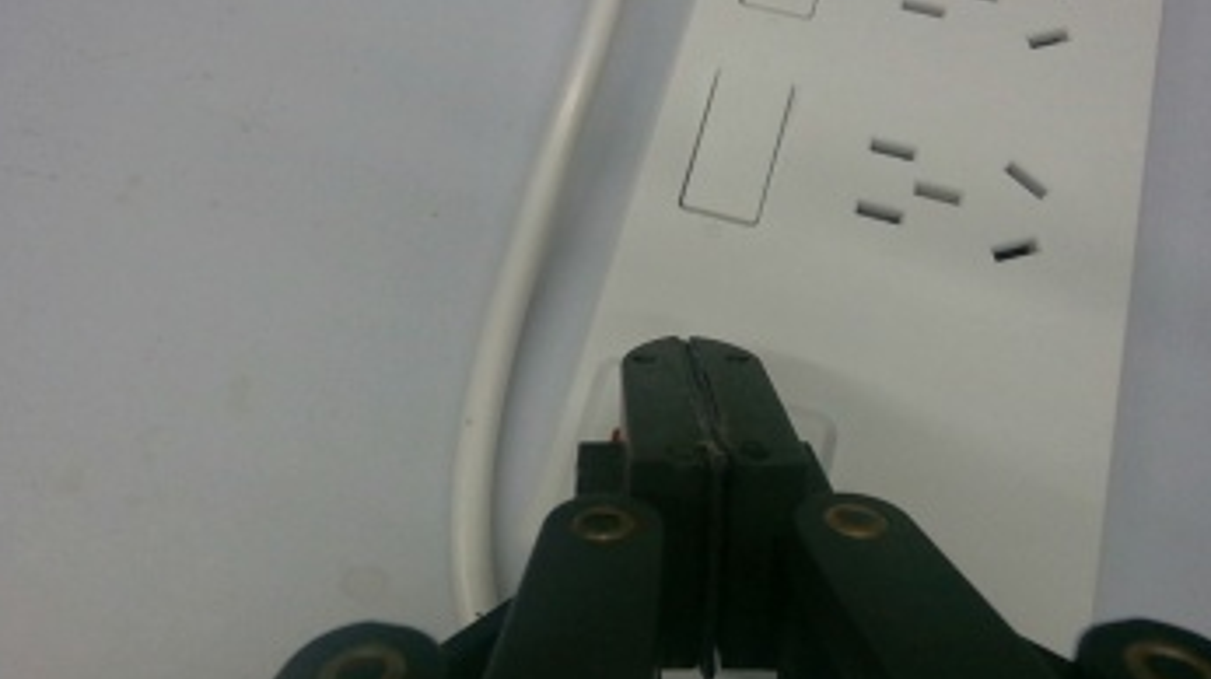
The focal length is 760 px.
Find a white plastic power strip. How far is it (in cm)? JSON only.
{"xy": [883, 208], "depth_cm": 13.0}
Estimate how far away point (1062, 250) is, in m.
0.128
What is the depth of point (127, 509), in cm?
14.2
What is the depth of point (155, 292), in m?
0.156
